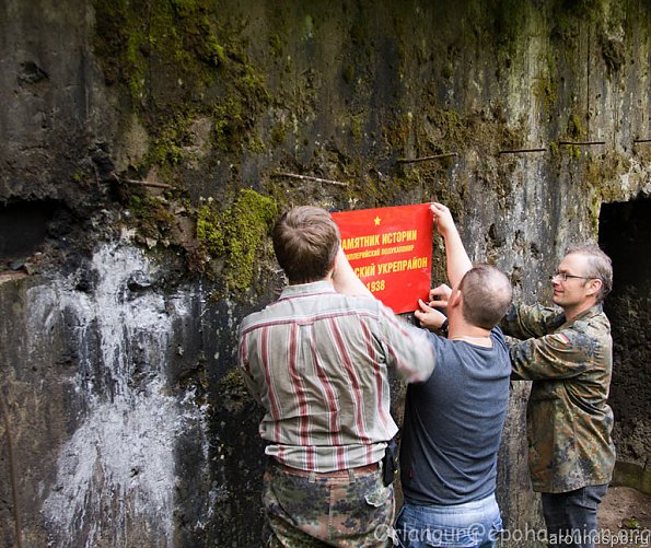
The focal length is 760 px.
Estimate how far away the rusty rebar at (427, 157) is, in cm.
348.0
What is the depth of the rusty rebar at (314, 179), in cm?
302.3
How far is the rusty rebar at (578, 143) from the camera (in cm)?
448.0
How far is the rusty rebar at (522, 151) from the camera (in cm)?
406.2
